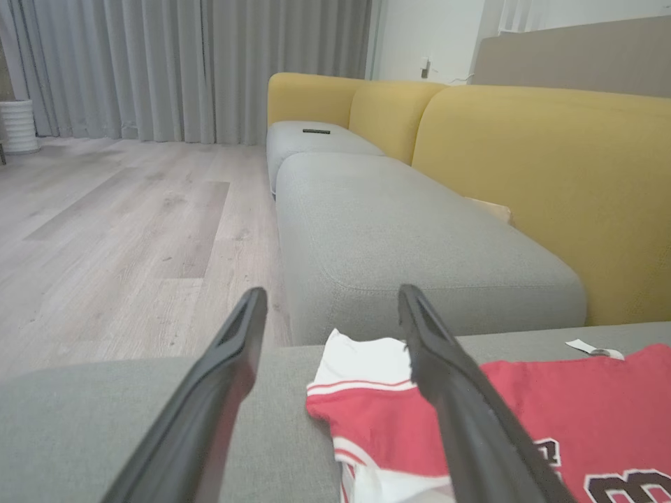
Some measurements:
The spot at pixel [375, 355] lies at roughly 38 cm from the camera.
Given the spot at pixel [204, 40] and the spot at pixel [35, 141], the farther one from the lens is the spot at pixel [204, 40].
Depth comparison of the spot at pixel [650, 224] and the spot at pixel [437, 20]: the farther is the spot at pixel [437, 20].
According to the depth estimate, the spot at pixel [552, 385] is 33 cm from the camera.
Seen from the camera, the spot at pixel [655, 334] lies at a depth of 46 cm.
